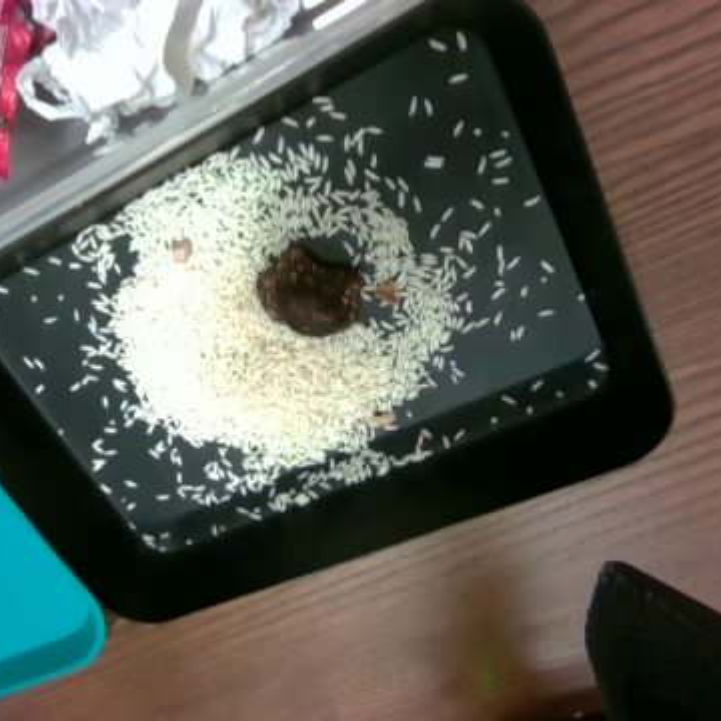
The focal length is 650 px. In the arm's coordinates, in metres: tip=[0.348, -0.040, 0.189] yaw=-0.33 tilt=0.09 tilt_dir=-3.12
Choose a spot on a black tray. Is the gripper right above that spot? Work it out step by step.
Black tray: at (509, 463)
Spot straight below the gripper: (316, 236)
Error right in the picture ≈ 0.090 m
Error up in the picture ≈ -0.096 m
Picture right, in the arm's axes = (cos(yaw), sin(yaw)) = (cos(-0.33), sin(-0.33)) = (0.946, -0.324)
Picture up, in the arm's axes = (-sin(yaw), cos(yaw)) = (0.324, 0.946)
Move = error right × picture right + error up × picture up = 0.090 × (0.946, -0.324) + (-0.096) × (0.324, 0.946) = (0.054, -0.120) m
Target = tip + move = (0.348, -0.040) + (0.054, -0.120) = (0.402, -0.160) m
Distance to move = √(0.054² + (-0.120)²) = 0.132 m
Lined up (within 0.02 m)? 0.132 ≥ 0.02, so no
